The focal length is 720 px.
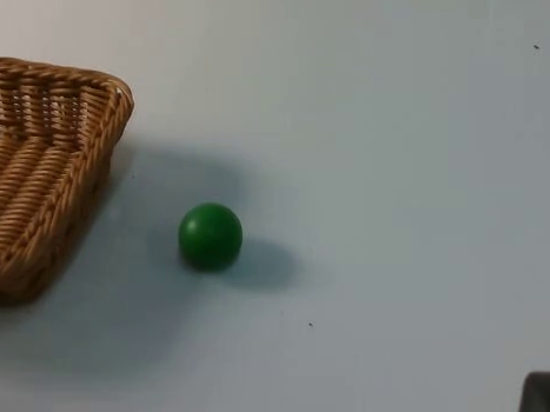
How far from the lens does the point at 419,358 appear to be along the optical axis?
0.443 meters

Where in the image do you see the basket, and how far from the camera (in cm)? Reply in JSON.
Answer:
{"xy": [4, 172], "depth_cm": 55.5}

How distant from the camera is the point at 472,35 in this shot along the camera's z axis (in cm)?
68.4

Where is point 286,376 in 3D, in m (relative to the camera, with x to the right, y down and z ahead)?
(0.007, 0.105, 0.437)

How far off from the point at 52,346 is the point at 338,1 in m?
0.451

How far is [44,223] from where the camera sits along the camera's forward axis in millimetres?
458

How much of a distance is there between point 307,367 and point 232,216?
11.5 cm

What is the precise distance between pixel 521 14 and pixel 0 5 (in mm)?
517

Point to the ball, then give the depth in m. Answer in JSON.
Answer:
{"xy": [210, 236], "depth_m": 0.472}

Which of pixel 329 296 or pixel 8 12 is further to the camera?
pixel 8 12

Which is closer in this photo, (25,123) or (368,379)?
(368,379)

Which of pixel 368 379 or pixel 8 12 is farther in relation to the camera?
pixel 8 12

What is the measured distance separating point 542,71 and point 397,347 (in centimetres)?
32.8

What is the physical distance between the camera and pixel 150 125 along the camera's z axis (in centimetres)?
60.7

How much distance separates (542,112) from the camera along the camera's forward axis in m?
0.604

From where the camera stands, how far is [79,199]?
0.484 m

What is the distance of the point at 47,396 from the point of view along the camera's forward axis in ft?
1.426

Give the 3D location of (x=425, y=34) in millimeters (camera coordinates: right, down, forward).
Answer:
(144, -163, 688)

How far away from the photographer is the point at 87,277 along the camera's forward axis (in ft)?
1.628
